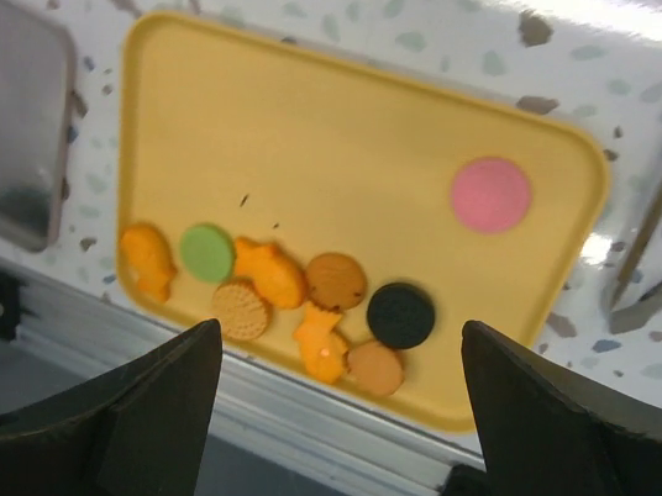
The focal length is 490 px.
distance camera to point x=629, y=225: 27.0 cm
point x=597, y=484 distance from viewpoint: 6.8 cm
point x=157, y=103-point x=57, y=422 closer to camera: point x=57, y=422
